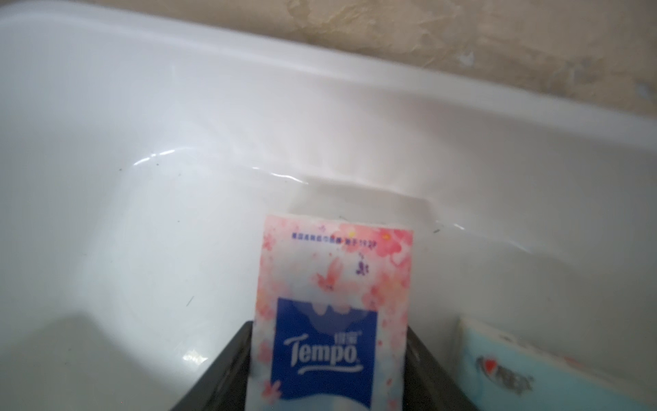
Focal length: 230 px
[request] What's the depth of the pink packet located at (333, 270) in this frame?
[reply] 2.6 in
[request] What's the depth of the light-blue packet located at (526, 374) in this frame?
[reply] 2.8 in
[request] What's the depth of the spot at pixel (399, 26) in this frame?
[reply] 4.8 in
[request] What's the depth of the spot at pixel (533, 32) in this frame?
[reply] 4.5 in
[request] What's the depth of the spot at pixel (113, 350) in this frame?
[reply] 4.3 in
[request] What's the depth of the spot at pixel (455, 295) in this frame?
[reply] 3.9 in
